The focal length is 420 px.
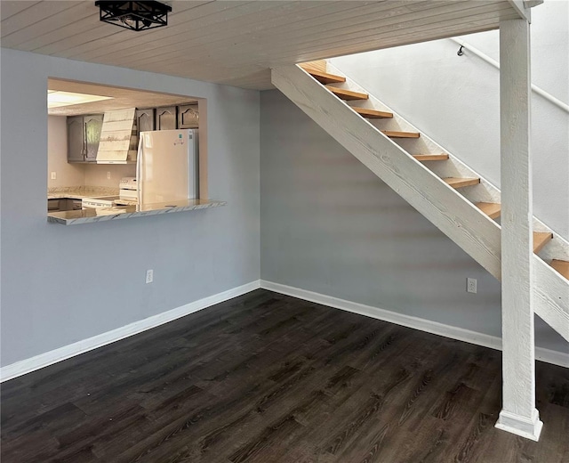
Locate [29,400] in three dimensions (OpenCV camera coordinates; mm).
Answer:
(-1591, 1052, 2641)

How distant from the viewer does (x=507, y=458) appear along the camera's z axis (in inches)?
84.0

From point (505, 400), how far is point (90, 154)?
575 cm

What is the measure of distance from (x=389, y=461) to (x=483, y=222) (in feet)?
4.60

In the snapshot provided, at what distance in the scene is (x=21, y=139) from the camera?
2.89 meters

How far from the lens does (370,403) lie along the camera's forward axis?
2617 millimetres

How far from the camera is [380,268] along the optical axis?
3992 millimetres

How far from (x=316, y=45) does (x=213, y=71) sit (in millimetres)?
1162

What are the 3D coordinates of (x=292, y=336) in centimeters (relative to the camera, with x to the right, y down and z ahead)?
(6, 90, 363)

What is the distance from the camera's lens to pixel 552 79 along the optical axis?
2.97 metres

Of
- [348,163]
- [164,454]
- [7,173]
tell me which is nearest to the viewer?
[164,454]

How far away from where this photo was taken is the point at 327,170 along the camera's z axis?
14.0ft

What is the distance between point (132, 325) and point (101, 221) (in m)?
0.96

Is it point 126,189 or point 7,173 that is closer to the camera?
point 7,173

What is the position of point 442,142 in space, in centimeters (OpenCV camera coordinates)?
(131, -74, 352)

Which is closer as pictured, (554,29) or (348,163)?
(554,29)

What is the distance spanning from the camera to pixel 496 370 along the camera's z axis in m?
3.01

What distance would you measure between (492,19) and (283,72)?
1.53m

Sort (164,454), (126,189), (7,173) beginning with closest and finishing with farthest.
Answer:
(164,454), (7,173), (126,189)

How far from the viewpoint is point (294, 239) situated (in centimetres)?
462

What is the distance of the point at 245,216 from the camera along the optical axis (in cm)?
473

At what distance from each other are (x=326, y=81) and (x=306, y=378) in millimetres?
2442

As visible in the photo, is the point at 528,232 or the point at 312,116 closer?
the point at 528,232
